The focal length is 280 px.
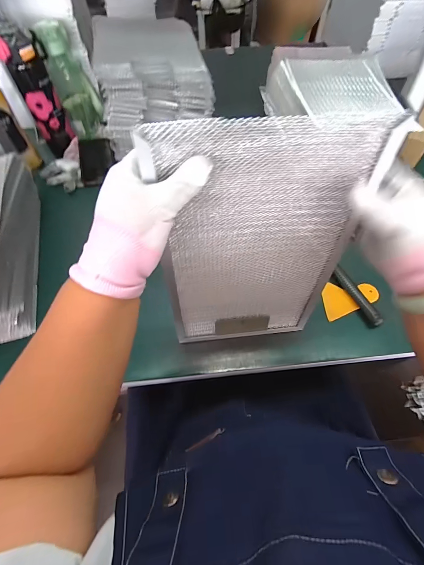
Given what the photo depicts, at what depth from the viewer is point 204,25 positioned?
2001 mm

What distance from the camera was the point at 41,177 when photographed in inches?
25.66

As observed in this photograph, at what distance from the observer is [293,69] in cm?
65.6

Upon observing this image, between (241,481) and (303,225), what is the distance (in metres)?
0.25

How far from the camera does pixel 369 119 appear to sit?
0.683 feet

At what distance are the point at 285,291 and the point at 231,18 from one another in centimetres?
247.1

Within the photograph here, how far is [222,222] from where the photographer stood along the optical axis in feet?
0.92

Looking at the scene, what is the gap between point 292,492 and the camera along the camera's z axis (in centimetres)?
20.4

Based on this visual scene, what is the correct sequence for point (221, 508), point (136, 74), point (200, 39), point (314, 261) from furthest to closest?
1. point (200, 39)
2. point (136, 74)
3. point (314, 261)
4. point (221, 508)

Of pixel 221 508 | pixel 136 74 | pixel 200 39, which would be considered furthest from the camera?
pixel 200 39

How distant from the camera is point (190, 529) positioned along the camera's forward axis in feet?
0.67

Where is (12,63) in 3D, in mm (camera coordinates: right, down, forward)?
(-405, -443, 565)

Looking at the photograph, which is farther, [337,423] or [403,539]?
[337,423]

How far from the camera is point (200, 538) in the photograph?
8.03 inches

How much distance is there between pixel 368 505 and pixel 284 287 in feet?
0.78

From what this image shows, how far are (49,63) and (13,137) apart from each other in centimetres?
18.2

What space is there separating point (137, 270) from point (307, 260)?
8.06 inches

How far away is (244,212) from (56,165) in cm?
60.5

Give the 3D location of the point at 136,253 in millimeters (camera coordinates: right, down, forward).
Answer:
(-59, -23, 216)

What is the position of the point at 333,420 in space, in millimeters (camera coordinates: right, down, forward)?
(207, 235, 474)

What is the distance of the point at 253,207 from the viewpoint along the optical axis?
0.27 metres

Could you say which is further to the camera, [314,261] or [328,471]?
[314,261]

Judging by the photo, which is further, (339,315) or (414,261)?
(339,315)
